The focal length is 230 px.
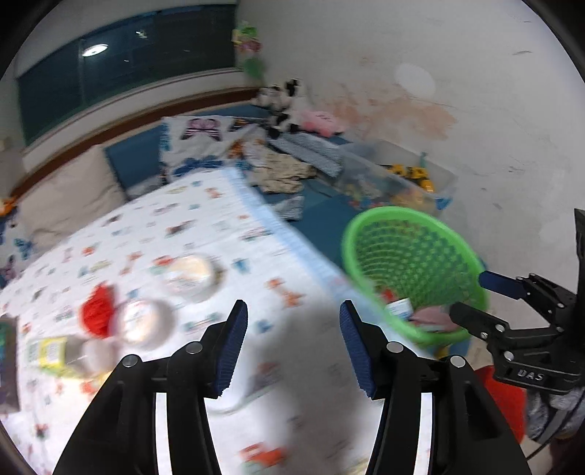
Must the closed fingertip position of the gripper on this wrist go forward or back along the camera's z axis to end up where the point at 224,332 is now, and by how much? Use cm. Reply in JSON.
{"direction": "back", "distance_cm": 4.4}

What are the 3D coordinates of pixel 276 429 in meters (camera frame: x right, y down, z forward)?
(-0.014, 0.170, 0.161)

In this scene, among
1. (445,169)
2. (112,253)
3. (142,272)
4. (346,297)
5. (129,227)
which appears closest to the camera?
(346,297)

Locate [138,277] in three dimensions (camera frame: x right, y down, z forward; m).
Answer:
(-0.234, 0.044, 0.284)

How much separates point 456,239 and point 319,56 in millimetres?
1219

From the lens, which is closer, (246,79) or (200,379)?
(200,379)

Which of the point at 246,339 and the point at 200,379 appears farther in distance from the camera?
the point at 246,339

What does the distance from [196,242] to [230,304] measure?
0.137 metres

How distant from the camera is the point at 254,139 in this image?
1.128 meters

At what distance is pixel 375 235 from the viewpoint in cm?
41.4

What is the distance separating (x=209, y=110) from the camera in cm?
110.7

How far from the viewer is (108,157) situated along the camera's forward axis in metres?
0.796

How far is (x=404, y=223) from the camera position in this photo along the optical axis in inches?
15.96

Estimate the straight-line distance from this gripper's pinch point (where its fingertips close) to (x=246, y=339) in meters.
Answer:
0.130

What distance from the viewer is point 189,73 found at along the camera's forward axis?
1297mm

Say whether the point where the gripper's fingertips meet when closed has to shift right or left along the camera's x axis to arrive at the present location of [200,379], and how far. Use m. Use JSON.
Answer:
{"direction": "left", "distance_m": 0.030}

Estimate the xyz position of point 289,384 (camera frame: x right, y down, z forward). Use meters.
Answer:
(-0.002, 0.136, 0.196)

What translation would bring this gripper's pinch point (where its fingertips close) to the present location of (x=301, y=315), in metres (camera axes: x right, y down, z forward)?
(0.012, 0.044, 0.124)

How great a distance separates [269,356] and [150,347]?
0.473 ft

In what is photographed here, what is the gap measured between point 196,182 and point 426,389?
0.548 meters

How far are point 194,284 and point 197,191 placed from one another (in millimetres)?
286

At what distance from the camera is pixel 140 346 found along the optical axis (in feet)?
0.677

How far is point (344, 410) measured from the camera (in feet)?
0.572

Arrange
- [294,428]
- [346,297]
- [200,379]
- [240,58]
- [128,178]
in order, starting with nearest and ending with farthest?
[200,379] → [294,428] → [346,297] → [128,178] → [240,58]

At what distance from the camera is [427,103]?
657 mm

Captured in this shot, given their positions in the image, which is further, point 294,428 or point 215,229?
point 215,229

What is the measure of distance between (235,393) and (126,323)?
150mm
